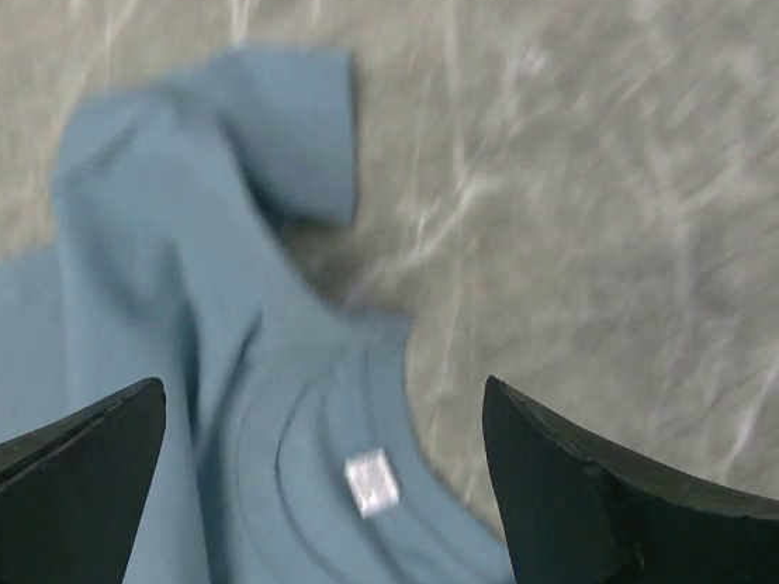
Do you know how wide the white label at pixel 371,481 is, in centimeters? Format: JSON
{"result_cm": 2.2}
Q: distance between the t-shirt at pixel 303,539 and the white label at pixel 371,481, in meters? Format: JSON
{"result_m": 0.047}
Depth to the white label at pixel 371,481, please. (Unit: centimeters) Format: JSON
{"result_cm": 28.2}
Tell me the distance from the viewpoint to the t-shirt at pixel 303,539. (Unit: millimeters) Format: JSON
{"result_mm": 286}
